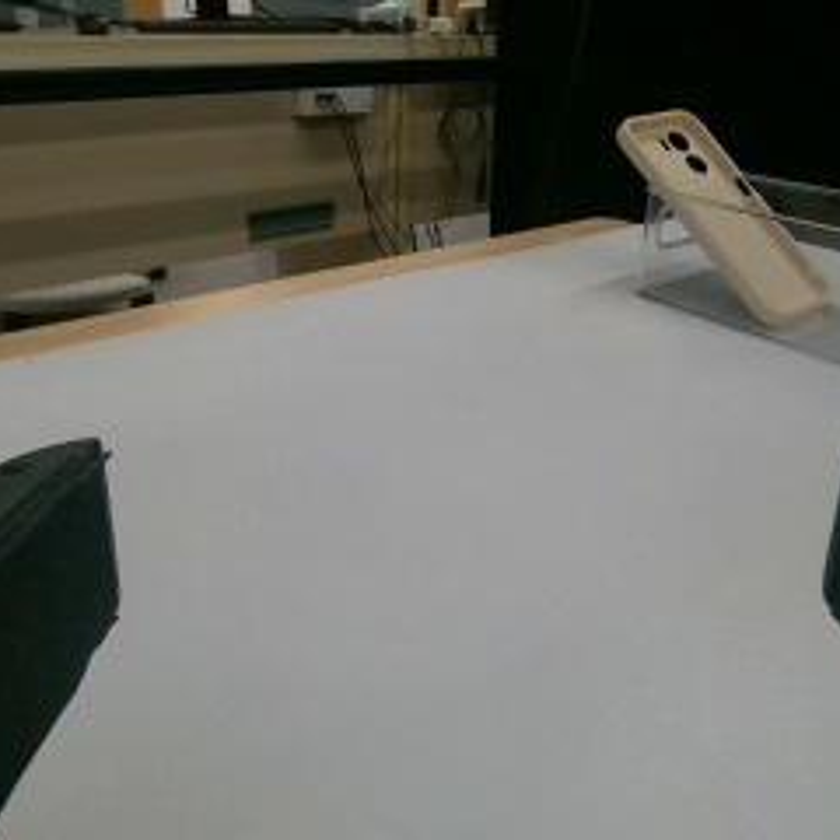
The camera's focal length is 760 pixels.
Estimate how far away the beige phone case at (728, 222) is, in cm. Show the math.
Real span: about 17.5 cm
Opposite edges: (640, 116), (808, 318)
Apparent span = sqrt((808 - 640)^2 + (318 - 116)^2) = 263 px
Depth = focal length * real span / apparent span = 760 * 17.5 / 263 = 50.6 cm
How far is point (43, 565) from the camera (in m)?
0.075
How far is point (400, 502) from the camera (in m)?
0.300
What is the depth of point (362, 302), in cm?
50.6
